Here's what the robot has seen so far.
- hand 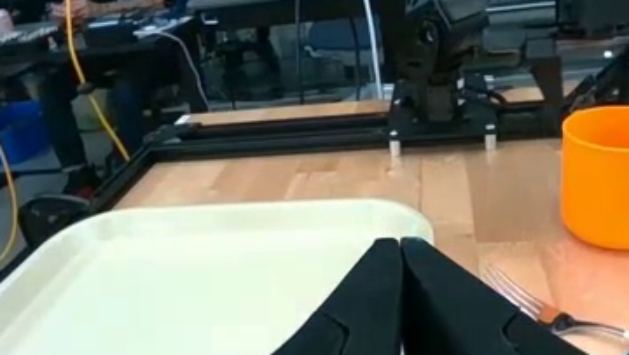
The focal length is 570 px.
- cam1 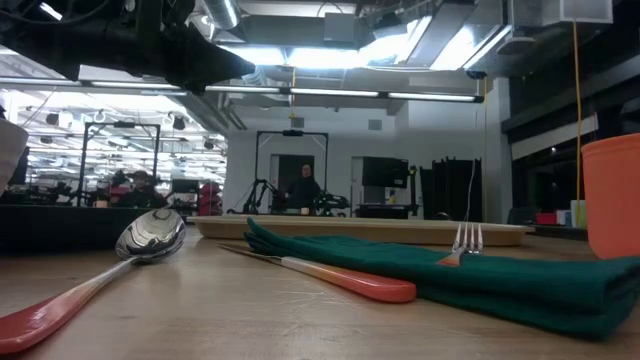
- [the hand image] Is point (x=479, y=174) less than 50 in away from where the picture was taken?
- yes
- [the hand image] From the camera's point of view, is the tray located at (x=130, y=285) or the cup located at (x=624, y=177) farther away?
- the tray
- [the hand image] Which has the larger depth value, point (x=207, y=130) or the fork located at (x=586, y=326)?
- point (x=207, y=130)
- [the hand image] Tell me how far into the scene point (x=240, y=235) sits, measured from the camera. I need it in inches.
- 20.4 in
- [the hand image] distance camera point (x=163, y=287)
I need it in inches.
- 18.3 in
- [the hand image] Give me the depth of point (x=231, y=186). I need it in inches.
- 24.1 in
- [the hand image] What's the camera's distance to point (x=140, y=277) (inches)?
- 18.9 in
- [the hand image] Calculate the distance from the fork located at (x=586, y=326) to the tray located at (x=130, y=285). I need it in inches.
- 13.6 in
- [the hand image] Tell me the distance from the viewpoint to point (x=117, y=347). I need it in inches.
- 16.1 in
